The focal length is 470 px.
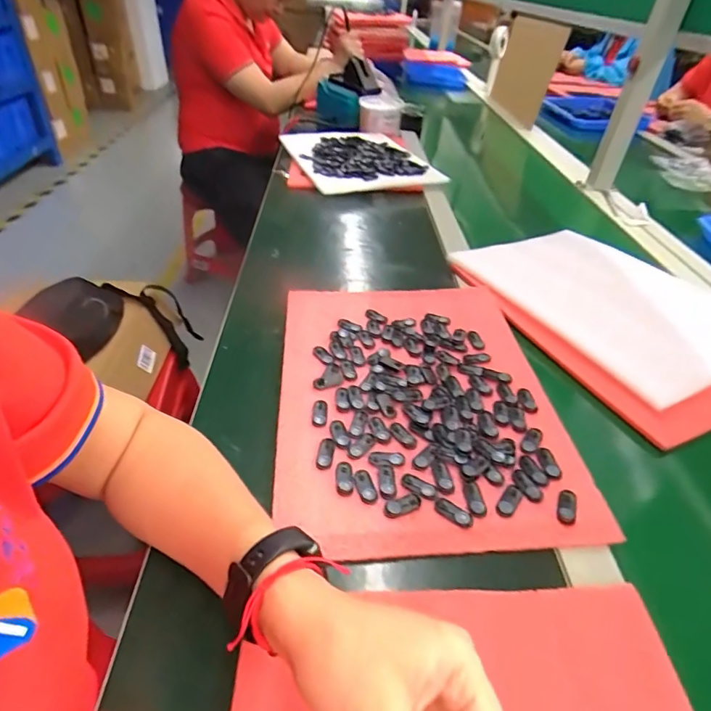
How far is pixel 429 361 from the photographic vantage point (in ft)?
1.642

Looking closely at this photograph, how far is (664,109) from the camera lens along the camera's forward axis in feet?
4.894

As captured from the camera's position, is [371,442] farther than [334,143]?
No

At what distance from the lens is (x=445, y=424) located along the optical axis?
429 mm

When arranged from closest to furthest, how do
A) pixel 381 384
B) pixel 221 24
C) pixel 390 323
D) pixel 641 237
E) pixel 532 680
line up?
pixel 532 680 → pixel 381 384 → pixel 390 323 → pixel 641 237 → pixel 221 24

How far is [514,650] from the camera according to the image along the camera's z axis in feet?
0.943

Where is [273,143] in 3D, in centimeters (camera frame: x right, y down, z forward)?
(-27.0, -70.3, 154.1)

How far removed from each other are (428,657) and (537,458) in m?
0.244

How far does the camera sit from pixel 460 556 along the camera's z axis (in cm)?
34.1

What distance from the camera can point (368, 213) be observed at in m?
0.836

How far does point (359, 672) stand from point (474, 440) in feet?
0.816

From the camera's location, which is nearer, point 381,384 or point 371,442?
point 371,442

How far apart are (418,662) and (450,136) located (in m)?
2.037

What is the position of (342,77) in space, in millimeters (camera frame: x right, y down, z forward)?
(-38, -785, 1316)

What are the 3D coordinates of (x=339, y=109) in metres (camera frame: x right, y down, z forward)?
(-0.043, -0.648, 1.225)

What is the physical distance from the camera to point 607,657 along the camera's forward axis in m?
0.286

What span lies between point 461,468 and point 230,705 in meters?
0.229

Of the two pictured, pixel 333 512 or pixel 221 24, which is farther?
pixel 221 24

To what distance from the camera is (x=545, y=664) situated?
283 mm

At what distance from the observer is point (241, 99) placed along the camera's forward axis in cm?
153.2

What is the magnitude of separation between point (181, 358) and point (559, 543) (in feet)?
2.525

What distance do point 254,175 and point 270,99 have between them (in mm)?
236

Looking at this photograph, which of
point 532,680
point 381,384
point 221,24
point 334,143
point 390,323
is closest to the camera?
point 532,680
